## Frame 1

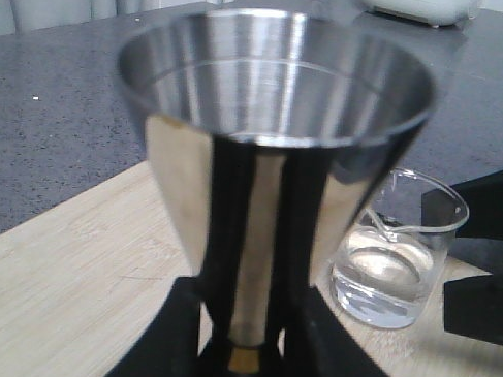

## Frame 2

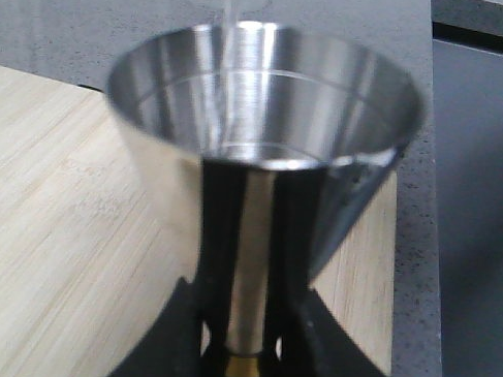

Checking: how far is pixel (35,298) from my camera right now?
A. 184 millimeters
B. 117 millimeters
A
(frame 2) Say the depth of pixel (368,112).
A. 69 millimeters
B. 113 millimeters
B
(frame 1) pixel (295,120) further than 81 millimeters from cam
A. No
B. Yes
B
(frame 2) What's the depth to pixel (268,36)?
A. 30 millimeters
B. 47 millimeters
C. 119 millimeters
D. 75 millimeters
C
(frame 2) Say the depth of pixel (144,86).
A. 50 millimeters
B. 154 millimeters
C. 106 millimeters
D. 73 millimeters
C
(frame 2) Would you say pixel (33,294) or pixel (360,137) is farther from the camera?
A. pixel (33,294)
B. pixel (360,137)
A
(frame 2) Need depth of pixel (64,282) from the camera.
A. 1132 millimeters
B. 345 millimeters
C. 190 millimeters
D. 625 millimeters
C
